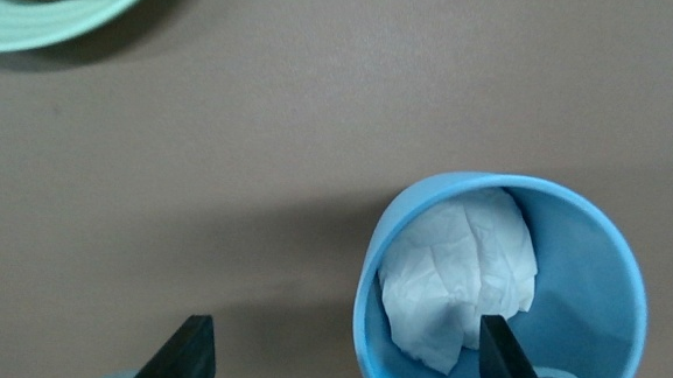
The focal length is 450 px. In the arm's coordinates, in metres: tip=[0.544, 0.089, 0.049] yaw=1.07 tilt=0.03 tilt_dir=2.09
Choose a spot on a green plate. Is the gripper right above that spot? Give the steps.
Green plate: at (29, 23)
Spot straight below the gripper: (354, 274)
Gap right in the picture ≈ -0.143 m
Gap up in the picture ≈ 0.122 m
Picture right, in the arm's axes = (cos(yaw), sin(yaw)) = (cos(1.07), sin(1.07)) = (0.480, 0.877)
Picture up, in the arm's axes = (-sin(yaw), cos(yaw)) = (-0.877, 0.480)
Move = gap right * picture right + gap up * picture up = -0.143 * (0.480, 0.877) + 0.122 * (-0.877, 0.480) = (-0.176, -0.067) m
Goal = tip + move = (0.544, 0.089) + (-0.176, -0.067) = (0.368, 0.022) m
Distance to move = sqrt((-0.176)^2 + (-0.067)^2) = 0.188 m
Lined up (within 0.02 m)? 0.188 >= 0.02, so no
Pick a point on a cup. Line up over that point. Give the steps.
Cup: at (581, 329)
Spot straight below the gripper: (354, 274)
Gap right in the picture ≈ 0.077 m
Gap up in the picture ≈ 0.005 m (measured parallel to the ground, though from here the point appears below the landing spot)
Picture right, in the arm's axes = (cos(yaw), sin(yaw)) = (cos(1.07), sin(1.07)) = (0.480, 0.877)
Picture up, in the arm's axes = (-sin(yaw), cos(yaw)) = (-0.877, 0.480)
Move = gap right * picture right + gap up * picture up = 0.077 * (0.480, 0.877) + 0.005 * (-0.877, 0.480) = (0.033, 0.070) m
Goal = tip + move = (0.544, 0.089) + (0.033, 0.070) = (0.577, 0.159) m
Distance to move = sqrt(0.033^2 + 0.070^2) = 0.077 m
Already lined up (within 0.02 m)? 0.077 >= 0.02, so no
